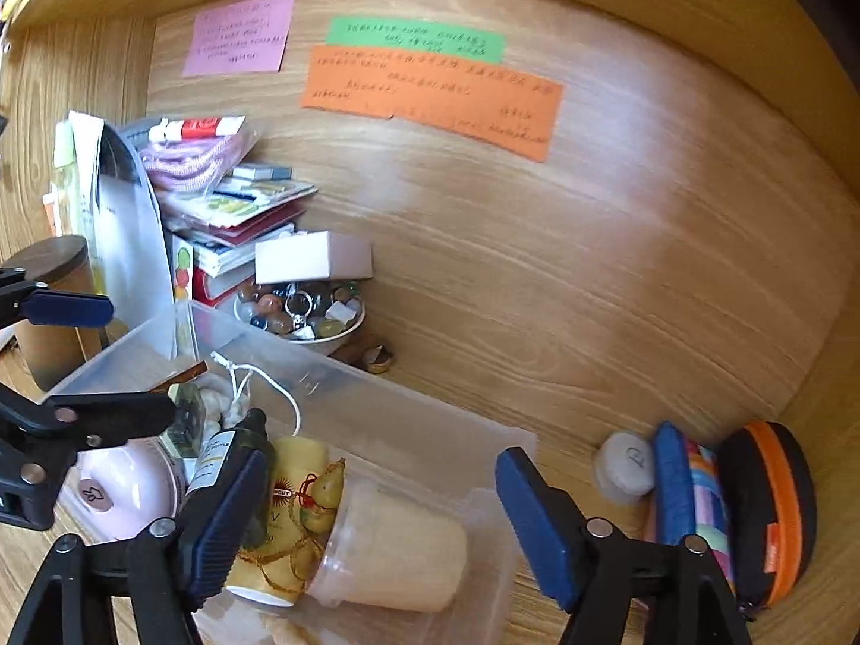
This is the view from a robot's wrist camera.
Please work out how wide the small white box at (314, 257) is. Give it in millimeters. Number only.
34
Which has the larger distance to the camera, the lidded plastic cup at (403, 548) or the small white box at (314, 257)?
small white box
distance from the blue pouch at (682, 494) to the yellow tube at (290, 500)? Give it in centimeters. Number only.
27.0
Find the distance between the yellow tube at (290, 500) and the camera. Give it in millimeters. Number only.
174
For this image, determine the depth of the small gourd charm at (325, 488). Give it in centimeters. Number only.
16.4
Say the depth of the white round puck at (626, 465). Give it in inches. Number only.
10.0
